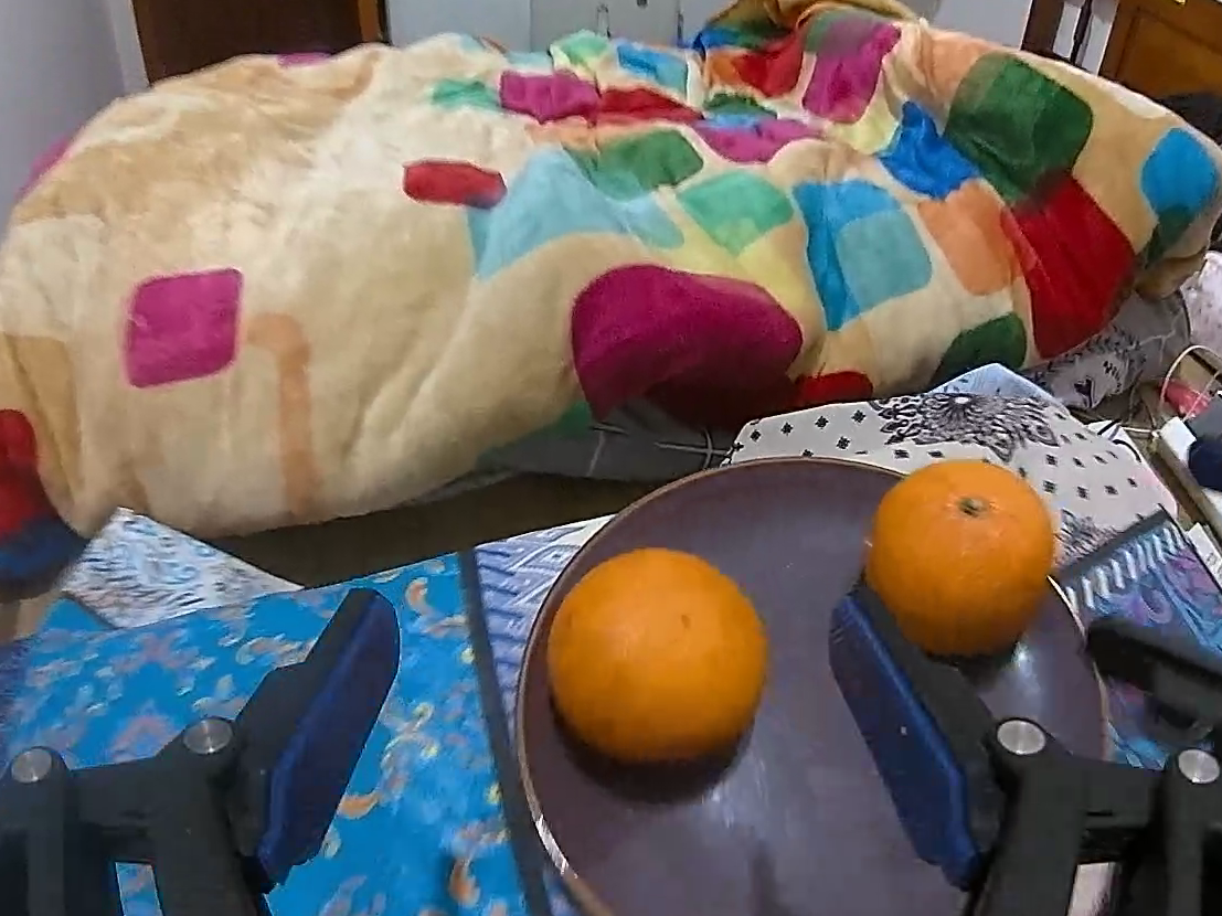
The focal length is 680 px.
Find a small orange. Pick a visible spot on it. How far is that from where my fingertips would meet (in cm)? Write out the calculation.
Where the fingertips would meet: pixel (615, 597), depth ≈ 13.1 cm
Small orange: pixel (654, 642), depth ≈ 16.9 cm
Forward = object depth − fingertip depth = 16.9 − 13.1 = 3.8 cm
Right of the fingertips ≈ 1.0 cm
Down from the fingertips ≈ 2.3 cm
Distance = √(forward² + right² + down²) = √(3.8² + 1.0² + 2.3²) = 4.6 cm
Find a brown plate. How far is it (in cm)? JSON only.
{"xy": [764, 876], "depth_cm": 15.9}
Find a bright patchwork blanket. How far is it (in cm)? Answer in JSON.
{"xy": [285, 288], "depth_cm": 40.1}
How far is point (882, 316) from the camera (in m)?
0.474
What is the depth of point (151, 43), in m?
1.747
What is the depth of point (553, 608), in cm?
21.0
